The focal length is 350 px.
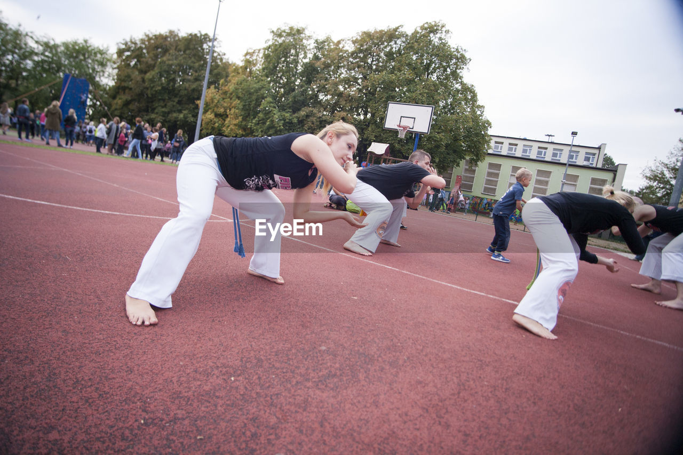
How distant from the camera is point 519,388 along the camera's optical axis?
231 cm

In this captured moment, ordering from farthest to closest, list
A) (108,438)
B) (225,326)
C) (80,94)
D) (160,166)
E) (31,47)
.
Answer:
(31,47) → (80,94) → (160,166) → (225,326) → (108,438)

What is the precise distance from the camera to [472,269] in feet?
20.0

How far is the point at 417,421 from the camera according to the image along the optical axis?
1851 millimetres

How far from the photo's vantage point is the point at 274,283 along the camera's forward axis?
12.2 ft

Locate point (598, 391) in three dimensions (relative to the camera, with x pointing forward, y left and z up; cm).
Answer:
(244, -182, -116)

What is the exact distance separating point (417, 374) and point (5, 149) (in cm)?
1509

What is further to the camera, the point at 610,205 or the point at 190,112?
the point at 190,112

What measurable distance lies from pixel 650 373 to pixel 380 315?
2.28 meters

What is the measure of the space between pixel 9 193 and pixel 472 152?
32755mm

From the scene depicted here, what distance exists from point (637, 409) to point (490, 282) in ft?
10.1

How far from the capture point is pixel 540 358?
281 centimetres

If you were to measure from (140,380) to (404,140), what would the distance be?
29596 mm

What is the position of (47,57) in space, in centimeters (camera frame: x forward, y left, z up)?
(4509, 3842, 2222)

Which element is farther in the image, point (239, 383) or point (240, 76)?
point (240, 76)

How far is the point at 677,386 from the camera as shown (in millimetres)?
2287

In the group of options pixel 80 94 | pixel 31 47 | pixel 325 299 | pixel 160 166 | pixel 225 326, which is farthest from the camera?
pixel 31 47

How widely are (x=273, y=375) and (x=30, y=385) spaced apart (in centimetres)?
117

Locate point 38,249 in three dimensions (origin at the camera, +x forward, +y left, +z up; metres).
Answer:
(3.43, 3.02, -0.22)

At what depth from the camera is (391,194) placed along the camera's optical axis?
6.39m

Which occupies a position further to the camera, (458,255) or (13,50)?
(13,50)

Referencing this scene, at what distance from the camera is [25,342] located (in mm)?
1983

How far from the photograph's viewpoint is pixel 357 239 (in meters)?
5.95
